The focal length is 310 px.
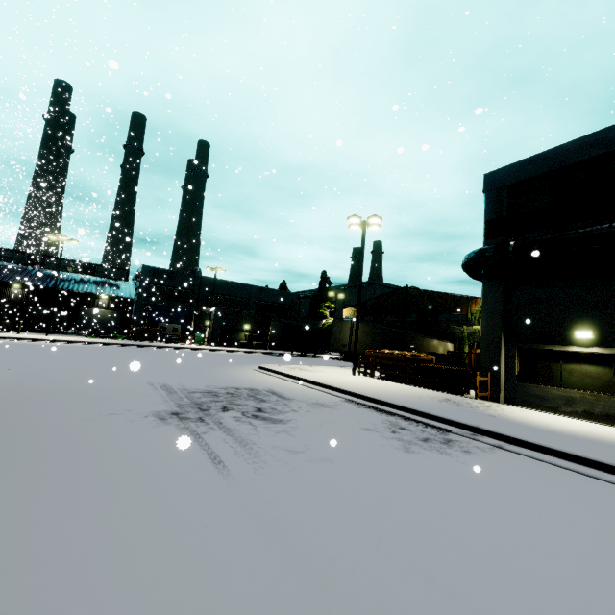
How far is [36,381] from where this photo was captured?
33.5 feet

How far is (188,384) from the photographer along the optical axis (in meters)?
12.2

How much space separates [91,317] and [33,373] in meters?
38.9

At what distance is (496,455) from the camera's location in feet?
22.5

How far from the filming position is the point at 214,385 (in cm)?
1249

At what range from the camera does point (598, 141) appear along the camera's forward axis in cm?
1182

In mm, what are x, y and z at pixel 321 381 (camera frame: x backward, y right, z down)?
(-14250, 646, 3451)

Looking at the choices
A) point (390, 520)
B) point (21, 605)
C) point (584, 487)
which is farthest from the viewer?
point (584, 487)

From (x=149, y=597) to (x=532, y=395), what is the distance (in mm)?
14773

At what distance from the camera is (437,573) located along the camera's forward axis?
3.04 m

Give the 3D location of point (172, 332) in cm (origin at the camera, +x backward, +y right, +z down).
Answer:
(-4356, -1913, 361)

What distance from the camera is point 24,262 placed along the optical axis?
42844 mm

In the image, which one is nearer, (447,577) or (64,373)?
(447,577)

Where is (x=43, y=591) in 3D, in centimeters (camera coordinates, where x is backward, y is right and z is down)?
(-244, -210, 226)

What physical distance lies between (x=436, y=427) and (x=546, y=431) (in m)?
2.85

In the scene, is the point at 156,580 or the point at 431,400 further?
the point at 431,400

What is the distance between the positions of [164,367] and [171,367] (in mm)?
361

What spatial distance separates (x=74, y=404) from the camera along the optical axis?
313 inches

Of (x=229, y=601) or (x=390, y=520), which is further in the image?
(x=390, y=520)

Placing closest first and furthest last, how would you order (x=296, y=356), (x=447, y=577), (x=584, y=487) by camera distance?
(x=447, y=577) < (x=584, y=487) < (x=296, y=356)

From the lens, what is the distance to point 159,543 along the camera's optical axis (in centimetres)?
309

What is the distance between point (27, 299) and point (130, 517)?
51.0 m

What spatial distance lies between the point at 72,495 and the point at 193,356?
2287 cm
